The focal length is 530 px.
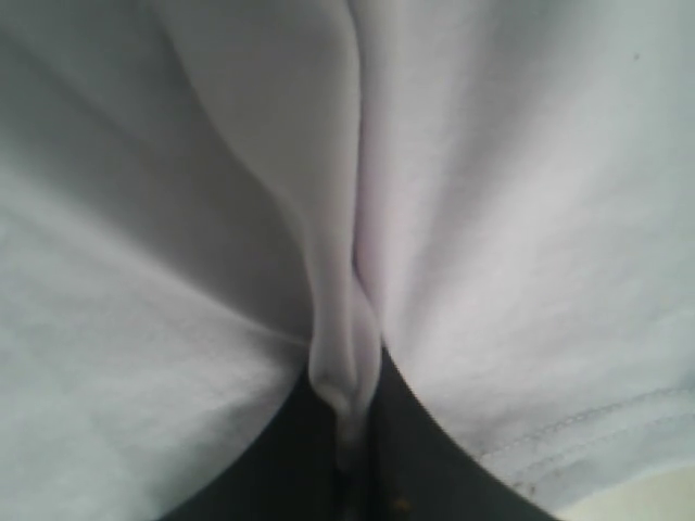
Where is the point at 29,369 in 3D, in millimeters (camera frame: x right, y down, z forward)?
(-67, 27, 114)

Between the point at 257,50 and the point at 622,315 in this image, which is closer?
the point at 257,50

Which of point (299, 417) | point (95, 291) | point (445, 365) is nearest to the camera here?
point (299, 417)

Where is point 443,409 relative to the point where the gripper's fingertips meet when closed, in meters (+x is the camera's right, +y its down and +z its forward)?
(0.023, 0.009, 0.016)

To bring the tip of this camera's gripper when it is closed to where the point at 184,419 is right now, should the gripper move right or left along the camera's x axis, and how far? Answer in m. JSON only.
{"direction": "left", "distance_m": 0.038}

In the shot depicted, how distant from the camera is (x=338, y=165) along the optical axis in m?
0.102

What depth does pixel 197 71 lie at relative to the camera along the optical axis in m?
0.096

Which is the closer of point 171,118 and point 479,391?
point 171,118

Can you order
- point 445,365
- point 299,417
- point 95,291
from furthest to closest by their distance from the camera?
1. point 445,365
2. point 95,291
3. point 299,417

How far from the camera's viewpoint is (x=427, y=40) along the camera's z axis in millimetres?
98

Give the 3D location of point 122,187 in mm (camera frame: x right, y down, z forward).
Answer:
(-42, -10, 101)

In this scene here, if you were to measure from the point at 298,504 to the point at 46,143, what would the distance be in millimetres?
74

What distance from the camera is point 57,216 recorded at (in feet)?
0.330

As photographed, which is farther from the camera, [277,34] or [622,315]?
[622,315]

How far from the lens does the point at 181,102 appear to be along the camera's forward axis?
3.84 inches

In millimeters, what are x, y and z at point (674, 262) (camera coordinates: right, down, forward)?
(76, 5, 126)

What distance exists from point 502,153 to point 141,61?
0.230 feet

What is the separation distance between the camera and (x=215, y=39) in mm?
94

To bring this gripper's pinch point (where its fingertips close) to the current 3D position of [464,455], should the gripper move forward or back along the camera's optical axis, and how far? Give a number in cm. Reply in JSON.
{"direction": "back", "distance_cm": 4.4}

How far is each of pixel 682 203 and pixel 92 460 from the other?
0.476 ft

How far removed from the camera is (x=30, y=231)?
0.102m

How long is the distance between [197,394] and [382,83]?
7.8 centimetres

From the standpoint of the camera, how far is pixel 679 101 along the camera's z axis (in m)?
0.111

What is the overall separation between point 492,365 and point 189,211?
3.21 inches

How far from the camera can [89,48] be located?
0.298 feet

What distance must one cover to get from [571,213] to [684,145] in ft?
0.087

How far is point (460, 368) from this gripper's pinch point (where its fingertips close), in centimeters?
2.9
